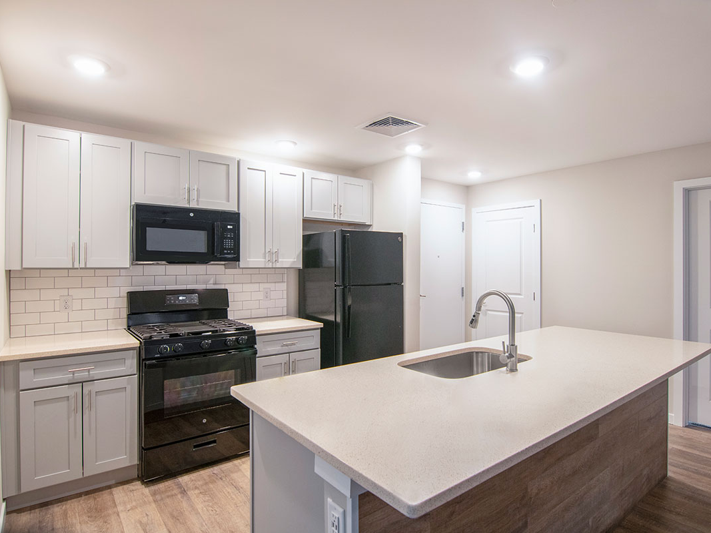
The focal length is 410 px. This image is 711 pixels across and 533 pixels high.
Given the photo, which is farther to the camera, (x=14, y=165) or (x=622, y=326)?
(x=622, y=326)

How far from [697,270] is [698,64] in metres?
2.13

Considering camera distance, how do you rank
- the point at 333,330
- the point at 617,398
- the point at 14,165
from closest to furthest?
the point at 617,398, the point at 14,165, the point at 333,330

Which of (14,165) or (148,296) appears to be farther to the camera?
(148,296)

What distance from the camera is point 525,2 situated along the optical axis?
1555 mm

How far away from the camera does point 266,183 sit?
3468 millimetres

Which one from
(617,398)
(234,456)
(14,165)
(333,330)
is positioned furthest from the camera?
(333,330)

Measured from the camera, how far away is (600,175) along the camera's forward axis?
3.95 m

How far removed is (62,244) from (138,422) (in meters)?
1.22

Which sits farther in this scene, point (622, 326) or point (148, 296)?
point (622, 326)

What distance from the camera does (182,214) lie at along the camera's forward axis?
3.02 m

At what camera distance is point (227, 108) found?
2.67 m

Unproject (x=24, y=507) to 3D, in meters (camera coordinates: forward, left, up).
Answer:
(2.35, 1.86, -1.36)

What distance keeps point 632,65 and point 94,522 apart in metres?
3.62

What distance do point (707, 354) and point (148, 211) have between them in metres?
3.51

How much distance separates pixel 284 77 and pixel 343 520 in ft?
6.76

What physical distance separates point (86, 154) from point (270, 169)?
1290 mm

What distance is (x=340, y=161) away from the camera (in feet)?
13.2

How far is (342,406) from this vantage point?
139 cm

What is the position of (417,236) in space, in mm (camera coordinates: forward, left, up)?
(3873, -583, 279)

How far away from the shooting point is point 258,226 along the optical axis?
3.45 m

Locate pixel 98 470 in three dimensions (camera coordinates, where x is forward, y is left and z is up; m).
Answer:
(2.50, 1.54, -1.22)

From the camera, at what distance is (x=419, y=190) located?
3.86 metres
